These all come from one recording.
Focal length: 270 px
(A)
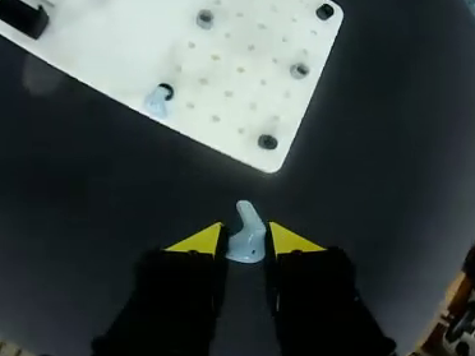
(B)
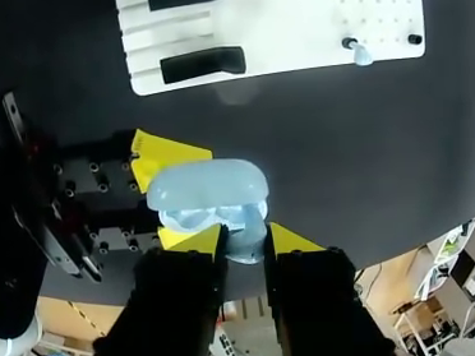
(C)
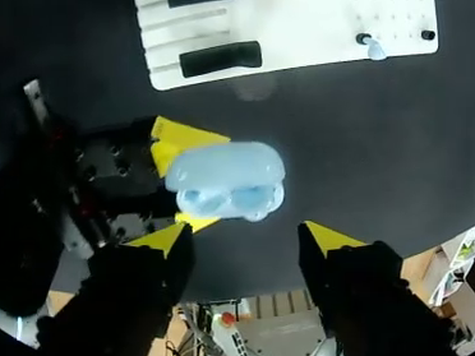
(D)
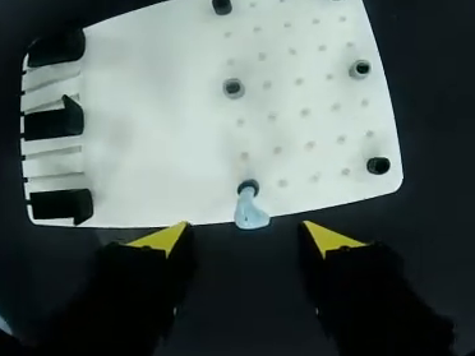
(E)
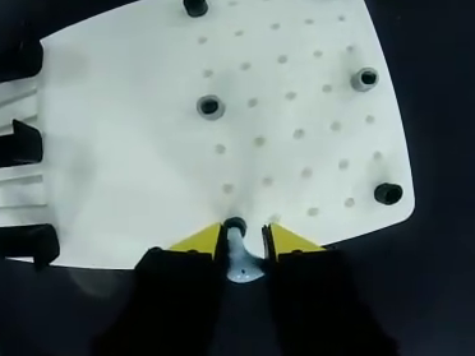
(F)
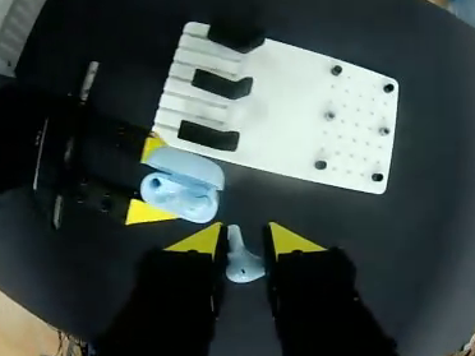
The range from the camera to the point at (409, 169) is 12.6 in.
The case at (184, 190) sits 6.6 in from the camera.
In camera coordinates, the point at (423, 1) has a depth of 12.2 in.
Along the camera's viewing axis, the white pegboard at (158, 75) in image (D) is 6.5 in out.
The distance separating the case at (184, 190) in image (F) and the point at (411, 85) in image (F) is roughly 13.7 in.
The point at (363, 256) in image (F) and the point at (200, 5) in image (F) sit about 15.7 in from each other.
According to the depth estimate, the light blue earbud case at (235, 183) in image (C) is 4.1 in from the camera.
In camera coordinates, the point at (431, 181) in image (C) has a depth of 11.7 in.
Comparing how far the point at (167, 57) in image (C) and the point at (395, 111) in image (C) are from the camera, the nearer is the point at (167, 57) in image (C).
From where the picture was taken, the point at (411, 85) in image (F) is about 12.4 in away.
